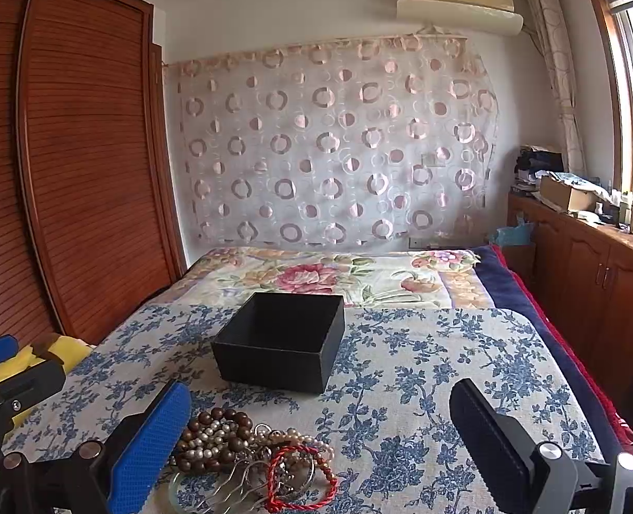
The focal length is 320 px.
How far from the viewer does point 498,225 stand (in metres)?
2.061

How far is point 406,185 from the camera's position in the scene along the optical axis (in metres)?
2.113

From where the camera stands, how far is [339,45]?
185.3cm

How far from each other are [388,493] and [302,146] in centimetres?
214.9

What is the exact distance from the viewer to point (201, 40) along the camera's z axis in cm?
193.4

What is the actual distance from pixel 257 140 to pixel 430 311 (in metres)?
1.997

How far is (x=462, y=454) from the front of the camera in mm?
223

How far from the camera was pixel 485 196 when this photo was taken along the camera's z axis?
201.6cm

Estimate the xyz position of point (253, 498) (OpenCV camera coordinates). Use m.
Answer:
(-0.053, 0.195, 0.204)

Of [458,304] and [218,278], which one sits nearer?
[458,304]

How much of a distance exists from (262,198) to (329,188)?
1.600 feet

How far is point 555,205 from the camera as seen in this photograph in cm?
142.7

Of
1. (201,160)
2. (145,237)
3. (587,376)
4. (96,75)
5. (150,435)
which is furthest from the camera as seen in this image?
(201,160)

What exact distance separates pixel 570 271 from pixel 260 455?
1.711 metres

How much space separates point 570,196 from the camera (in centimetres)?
126.6

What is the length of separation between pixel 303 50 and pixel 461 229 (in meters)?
1.677

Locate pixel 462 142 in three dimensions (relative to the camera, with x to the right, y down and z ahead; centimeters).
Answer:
(98.3, -80.4, 193.0)

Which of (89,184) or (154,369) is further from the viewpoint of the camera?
(89,184)

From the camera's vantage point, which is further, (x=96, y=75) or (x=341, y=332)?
(x=96, y=75)

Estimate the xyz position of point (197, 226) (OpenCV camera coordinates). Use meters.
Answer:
(-0.936, -0.253, 2.404)

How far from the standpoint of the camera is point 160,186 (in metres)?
1.370

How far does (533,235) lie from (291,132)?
5.613ft

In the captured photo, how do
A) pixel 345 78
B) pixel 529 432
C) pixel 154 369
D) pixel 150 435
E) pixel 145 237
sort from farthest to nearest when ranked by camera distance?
1. pixel 345 78
2. pixel 145 237
3. pixel 154 369
4. pixel 529 432
5. pixel 150 435
